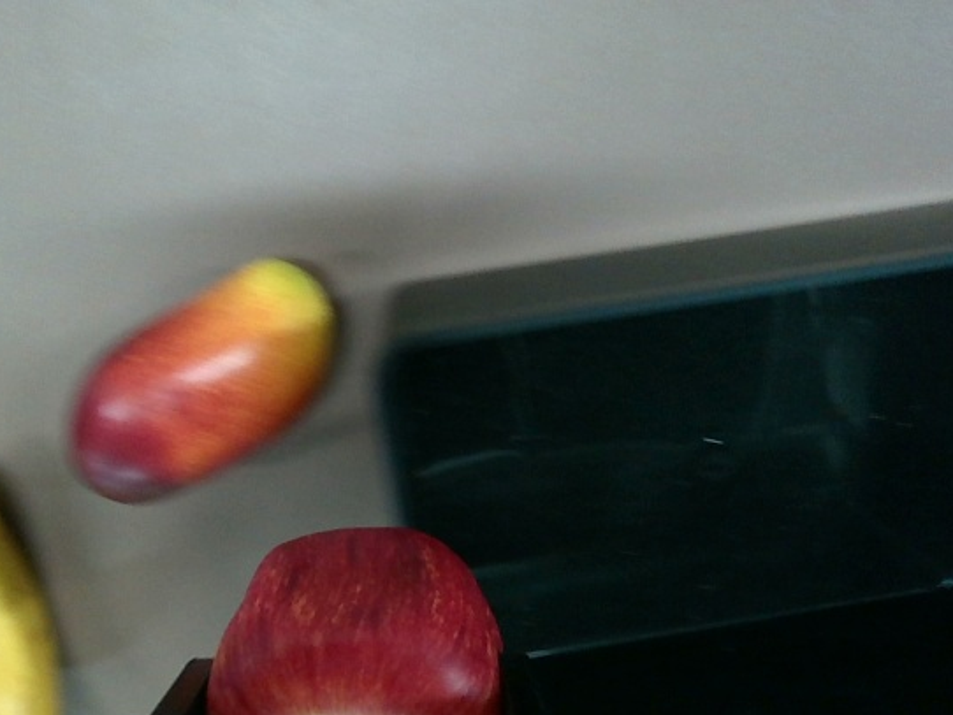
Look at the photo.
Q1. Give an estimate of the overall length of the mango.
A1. 0.119 m

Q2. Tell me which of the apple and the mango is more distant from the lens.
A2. the mango

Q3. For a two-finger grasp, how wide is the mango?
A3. 0.061 m

